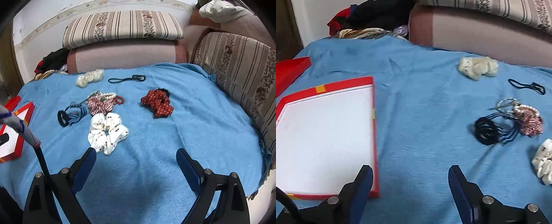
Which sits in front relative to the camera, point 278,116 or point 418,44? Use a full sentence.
Of point 278,116 and point 418,44, the camera is closer to point 278,116.
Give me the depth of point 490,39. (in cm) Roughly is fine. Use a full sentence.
Point 490,39 is at a depth of 54 cm.
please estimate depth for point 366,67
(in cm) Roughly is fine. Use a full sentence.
Seen from the camera, point 366,67 lies at a depth of 45 cm.
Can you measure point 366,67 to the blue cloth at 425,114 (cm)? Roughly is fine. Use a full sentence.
Measured point to point, point 366,67 and the blue cloth at 425,114 are 26 cm apart.
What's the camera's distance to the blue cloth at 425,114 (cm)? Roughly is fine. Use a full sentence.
The depth of the blue cloth at 425,114 is 31 cm.
